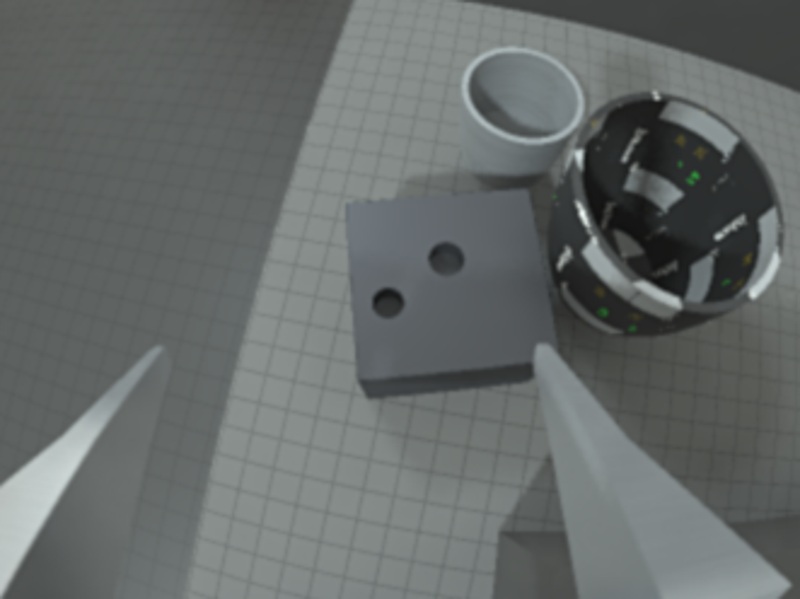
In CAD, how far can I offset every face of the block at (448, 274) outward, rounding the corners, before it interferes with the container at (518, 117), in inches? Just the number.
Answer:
1.0
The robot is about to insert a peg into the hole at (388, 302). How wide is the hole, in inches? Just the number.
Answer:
0.5
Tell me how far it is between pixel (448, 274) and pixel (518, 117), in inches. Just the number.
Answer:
4.9
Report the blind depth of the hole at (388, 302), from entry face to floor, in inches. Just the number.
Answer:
0.5
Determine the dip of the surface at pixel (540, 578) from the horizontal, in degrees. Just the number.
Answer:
90
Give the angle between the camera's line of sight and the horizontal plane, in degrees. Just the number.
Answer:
73
